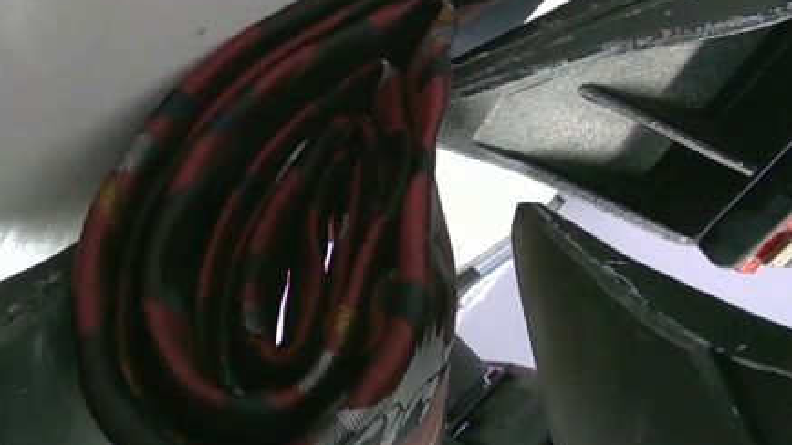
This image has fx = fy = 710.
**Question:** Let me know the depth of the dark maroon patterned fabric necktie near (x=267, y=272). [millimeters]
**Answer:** 114 millimetres.

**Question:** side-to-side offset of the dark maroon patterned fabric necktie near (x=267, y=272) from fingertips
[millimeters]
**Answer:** It's 9 millimetres left.

